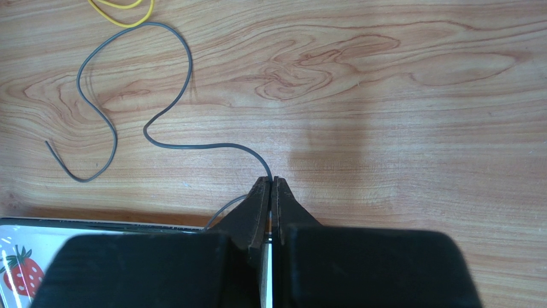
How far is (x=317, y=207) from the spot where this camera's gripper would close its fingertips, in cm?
4.3

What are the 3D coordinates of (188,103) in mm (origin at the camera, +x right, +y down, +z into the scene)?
(-55, -34, 186)

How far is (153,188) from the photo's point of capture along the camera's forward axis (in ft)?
0.692

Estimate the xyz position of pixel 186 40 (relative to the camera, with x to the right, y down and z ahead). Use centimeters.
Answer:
(-5.3, -7.2, 17.6)

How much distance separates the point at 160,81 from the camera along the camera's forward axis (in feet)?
0.619

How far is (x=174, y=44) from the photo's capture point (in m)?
0.179

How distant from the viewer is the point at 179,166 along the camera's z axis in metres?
0.199

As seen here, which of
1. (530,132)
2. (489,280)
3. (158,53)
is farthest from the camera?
(158,53)

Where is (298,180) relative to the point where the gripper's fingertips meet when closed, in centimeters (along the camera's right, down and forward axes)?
(1.8, 0.0, 2.4)

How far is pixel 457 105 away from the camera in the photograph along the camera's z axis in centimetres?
13.9

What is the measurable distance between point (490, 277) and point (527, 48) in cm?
12.1

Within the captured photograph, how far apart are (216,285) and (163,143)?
0.597 ft

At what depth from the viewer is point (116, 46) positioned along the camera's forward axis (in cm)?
19.3

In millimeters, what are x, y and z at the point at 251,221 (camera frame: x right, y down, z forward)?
(-6, 21, 85)

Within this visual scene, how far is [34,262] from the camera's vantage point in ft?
0.893

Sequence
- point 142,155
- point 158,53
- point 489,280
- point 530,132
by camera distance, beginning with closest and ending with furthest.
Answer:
point 530,132
point 489,280
point 158,53
point 142,155

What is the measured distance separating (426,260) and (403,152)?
0.439 ft

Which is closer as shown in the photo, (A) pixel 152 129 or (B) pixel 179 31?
(B) pixel 179 31

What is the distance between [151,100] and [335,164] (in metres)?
0.134

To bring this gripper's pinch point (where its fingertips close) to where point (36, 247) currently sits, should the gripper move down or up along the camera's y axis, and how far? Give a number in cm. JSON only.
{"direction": "down", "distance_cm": 7.5}

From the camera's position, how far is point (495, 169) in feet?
0.460

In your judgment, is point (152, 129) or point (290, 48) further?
point (152, 129)

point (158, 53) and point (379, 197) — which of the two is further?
point (158, 53)

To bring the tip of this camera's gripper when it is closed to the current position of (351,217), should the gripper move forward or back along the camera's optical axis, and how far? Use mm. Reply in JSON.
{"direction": "forward", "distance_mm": 19}

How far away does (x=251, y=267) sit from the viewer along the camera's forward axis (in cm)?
4.9

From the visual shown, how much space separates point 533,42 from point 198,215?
21.3 cm

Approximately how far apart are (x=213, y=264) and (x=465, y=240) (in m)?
0.170
